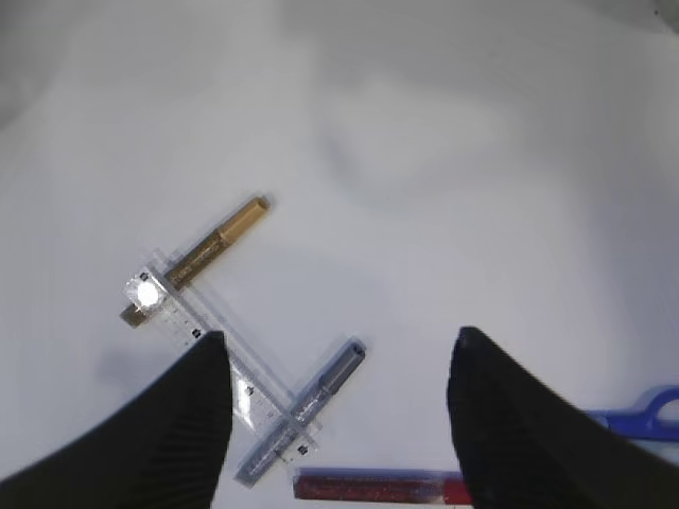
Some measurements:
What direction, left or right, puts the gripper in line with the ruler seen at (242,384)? left
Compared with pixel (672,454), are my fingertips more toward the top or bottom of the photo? top
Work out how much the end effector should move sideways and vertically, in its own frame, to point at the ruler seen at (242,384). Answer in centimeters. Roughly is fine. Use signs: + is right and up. [-6, -16]
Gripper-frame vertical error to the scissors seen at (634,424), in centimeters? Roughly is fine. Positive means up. -14
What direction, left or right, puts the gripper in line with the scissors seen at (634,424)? right
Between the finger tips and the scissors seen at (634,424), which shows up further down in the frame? the scissors seen at (634,424)
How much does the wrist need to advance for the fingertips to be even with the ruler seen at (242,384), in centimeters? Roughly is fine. 18
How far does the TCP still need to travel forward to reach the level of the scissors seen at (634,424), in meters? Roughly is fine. 0.11
